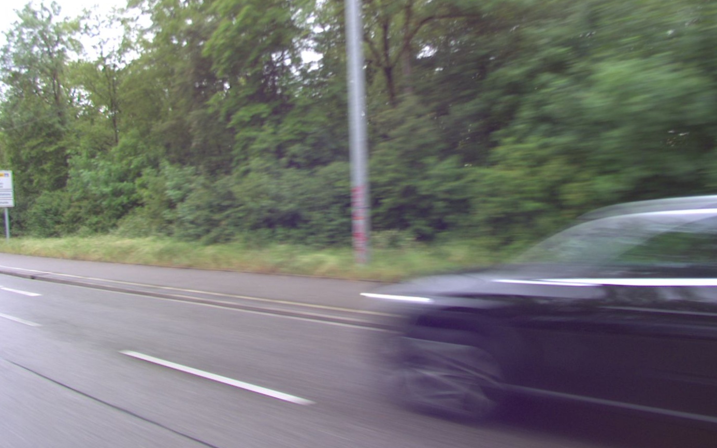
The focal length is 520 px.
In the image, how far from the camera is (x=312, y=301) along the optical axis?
939cm

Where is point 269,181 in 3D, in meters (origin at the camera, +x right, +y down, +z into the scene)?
(-2.75, -1.27, 15.72)

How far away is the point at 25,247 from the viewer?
90.0 ft

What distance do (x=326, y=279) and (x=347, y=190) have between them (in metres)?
3.57

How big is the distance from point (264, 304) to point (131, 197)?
822 inches

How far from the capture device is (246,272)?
13.9 m

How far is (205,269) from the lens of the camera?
49.3 feet

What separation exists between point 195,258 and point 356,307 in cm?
851

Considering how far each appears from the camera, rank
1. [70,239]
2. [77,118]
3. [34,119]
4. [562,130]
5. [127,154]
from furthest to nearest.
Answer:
1. [77,118]
2. [34,119]
3. [127,154]
4. [70,239]
5. [562,130]

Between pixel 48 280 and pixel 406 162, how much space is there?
11302mm

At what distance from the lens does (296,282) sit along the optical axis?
1177 cm

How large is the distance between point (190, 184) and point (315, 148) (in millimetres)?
6399

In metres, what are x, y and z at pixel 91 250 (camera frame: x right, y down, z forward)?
(-11.21, 1.07, 20.79)

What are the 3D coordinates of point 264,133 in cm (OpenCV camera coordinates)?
(-347, -324, 1879)

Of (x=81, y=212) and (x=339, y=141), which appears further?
(x=81, y=212)

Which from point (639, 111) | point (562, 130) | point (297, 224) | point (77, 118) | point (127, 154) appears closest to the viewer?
point (639, 111)

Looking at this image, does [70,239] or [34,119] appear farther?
[34,119]

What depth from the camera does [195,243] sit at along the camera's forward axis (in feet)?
56.5

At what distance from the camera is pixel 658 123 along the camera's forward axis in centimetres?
983

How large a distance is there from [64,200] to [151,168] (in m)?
6.84

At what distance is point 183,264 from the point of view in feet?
52.2

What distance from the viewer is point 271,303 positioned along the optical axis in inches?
369

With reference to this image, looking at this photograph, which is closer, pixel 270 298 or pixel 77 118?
pixel 270 298
